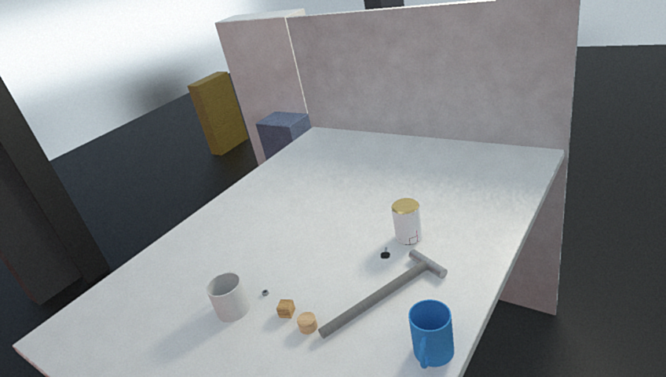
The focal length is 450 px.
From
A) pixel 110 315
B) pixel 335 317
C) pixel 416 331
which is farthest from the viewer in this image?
pixel 110 315

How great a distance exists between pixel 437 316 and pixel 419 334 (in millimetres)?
84

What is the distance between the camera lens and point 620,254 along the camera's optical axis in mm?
2088

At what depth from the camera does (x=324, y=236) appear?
1.340m

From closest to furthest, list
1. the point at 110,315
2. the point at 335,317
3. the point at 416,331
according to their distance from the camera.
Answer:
the point at 416,331, the point at 335,317, the point at 110,315

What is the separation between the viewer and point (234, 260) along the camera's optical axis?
52.07 inches

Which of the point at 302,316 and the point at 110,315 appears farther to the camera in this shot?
the point at 110,315

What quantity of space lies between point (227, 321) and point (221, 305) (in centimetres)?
5.6

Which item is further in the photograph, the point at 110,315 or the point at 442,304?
the point at 110,315

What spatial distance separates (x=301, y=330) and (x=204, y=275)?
400mm

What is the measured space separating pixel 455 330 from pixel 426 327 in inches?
2.50

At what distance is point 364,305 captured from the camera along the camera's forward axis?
1041mm

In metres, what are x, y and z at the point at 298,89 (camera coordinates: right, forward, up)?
(-0.183, 2.426, 0.531)

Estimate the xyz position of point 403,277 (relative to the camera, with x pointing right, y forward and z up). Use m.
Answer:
(0.169, 1.091, -0.214)

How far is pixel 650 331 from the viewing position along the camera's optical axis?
1.725 m

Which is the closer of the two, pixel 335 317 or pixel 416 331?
pixel 416 331

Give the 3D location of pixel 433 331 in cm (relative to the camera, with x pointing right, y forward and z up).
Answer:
(18.6, 84.3, -26.5)

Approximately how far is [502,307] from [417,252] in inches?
39.89

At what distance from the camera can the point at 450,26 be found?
4.899 feet

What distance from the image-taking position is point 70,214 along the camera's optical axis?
8.357 ft

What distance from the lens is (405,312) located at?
40.51 inches

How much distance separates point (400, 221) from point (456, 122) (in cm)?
63.8

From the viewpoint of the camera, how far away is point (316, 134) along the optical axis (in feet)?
6.560
